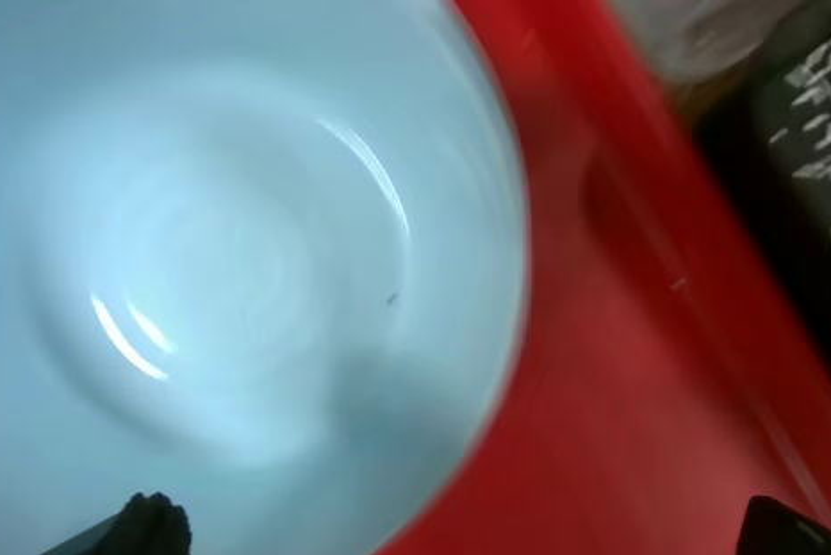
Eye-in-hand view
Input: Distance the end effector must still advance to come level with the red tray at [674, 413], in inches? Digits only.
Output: 2.7
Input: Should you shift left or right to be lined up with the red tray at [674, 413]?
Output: right
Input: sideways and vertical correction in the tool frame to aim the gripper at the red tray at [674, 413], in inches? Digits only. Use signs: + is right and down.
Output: (2.4, 1.0)
